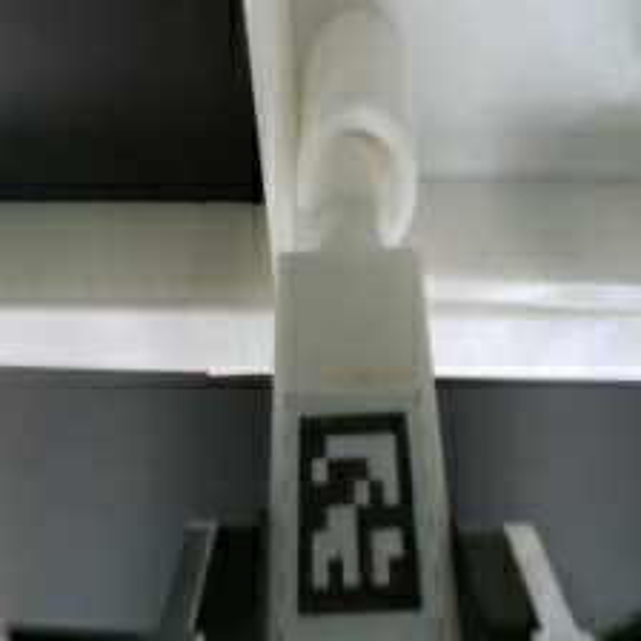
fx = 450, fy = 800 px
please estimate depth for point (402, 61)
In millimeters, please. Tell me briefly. 134 mm, roughly.
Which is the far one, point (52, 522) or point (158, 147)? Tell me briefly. Looks like point (52, 522).
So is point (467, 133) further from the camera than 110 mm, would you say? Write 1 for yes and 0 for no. 1
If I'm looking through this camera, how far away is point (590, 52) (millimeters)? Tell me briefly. Somewhere near 134 mm.
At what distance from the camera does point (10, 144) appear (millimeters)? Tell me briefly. Roughly 167 mm from the viewpoint.
